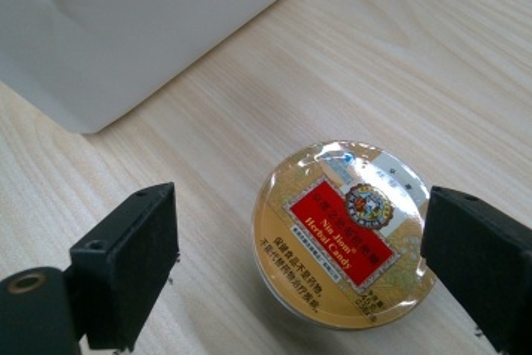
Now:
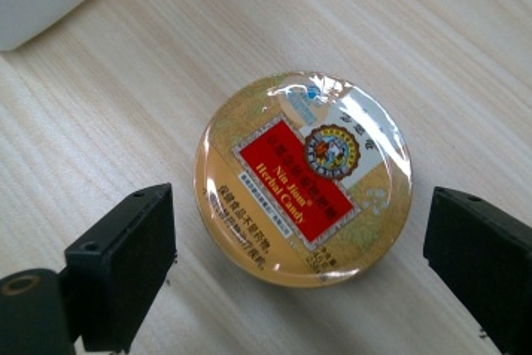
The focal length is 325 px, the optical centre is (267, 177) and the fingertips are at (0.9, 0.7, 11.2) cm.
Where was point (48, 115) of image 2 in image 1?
[119, 184]
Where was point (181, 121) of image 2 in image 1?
[231, 185]
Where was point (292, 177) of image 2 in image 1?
[337, 228]
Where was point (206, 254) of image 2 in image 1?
[256, 306]
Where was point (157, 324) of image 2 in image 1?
out of view
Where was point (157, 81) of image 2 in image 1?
[211, 153]
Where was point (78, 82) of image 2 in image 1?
[145, 156]
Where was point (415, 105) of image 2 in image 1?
[433, 165]
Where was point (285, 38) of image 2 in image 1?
[317, 115]
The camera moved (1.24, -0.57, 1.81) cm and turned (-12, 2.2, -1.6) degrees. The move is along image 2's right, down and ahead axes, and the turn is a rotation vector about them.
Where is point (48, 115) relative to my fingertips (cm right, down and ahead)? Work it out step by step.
Same point in image 1: (119, 184)
Lens distortion: small
Corrected for the turn = (119, 184) rotated by (12, -2.2, 1.6) degrees = (101, 110)
Shift in x = 101 - 48 = 53 px
Pixels from centre = 101 - 267 = -166 px
Depth = (focal length * move right - pixels from centre * move ahead) / shift = (325 * 1.24 - (-166) * 1.81) / 53 = (403 - (-300.46)) / 53 = 703.46 / 53 = 13.3 cm
Right of the camera: about -9.1 cm
Down from the camera: about -2.6 cm
From the fingertips = (right, down, depth) - fingertips = (-9.1, -2.6, 13.3) - (0.9, 0.7, 11.2) = (-10.0, -3.3, 2.1) cm
Is that point where the fingertips would close? no
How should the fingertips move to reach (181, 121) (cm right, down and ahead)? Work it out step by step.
Same point in image 1: (231, 185)
Lens distortion: small
Corrected for the turn = (231, 185) rotated by (12, -2.2, 1.6) degrees = (218, 115)
Shift in x = 218 - 181 = 37 px
Pixels from centre = 218 - 267 = -49 px
Depth = (focal length * move right - pixels from centre * move ahead) / shift = (325 * 1.24 - (-49) * 1.81) / 37 = (403 - (-88.69)) / 37 = 491.69 / 37 = 13.3 cm
Right of the camera = (x - centre x) * depth / focal length = (181 - 267) * 13.3 / 325 = -3.5 cm
Down from the camera = (y - centre y) * depth / focal length = (121 - 177) * 13.3 / 325 = -2.3 cm
From the fingertips = (right, down, depth) - fingertips = (-3.5, -2.3, 13.3) - (0.9, 0.7, 11.2) = (-4.4, -3.0, 2.1) cm
Is that point where the fingertips would close? no
